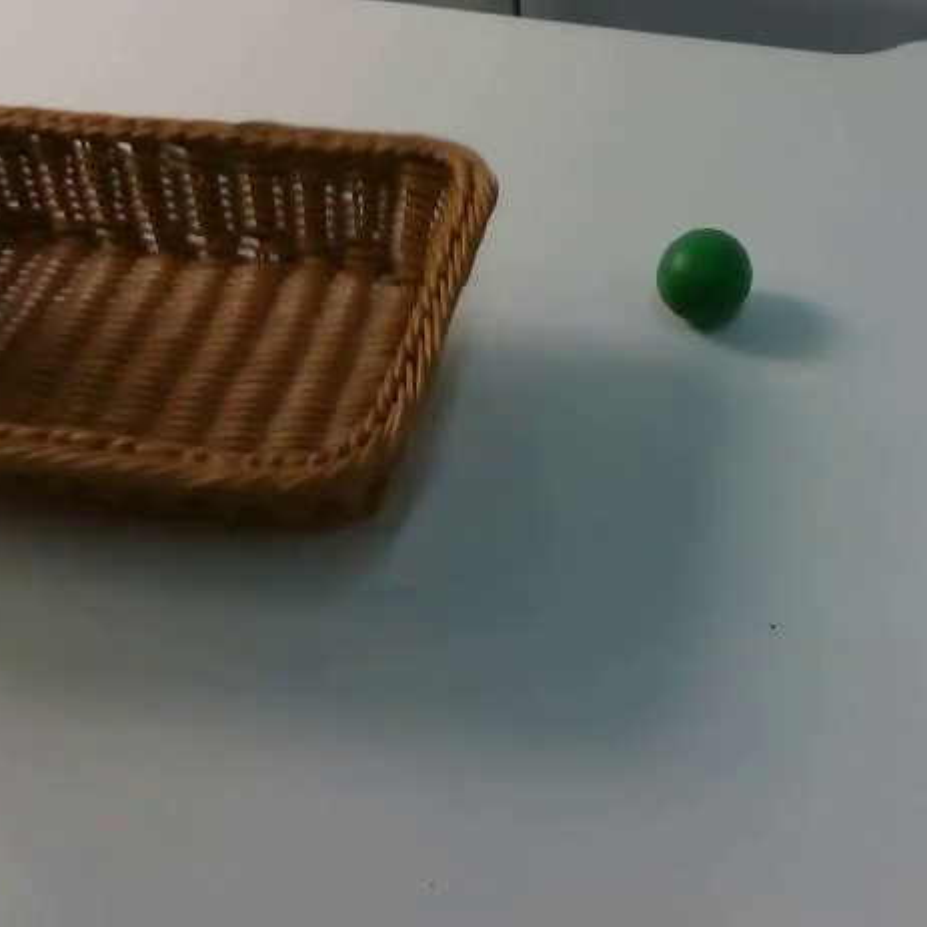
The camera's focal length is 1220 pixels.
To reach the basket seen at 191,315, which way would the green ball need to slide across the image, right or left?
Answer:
left
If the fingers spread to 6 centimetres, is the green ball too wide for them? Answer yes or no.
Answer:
No.
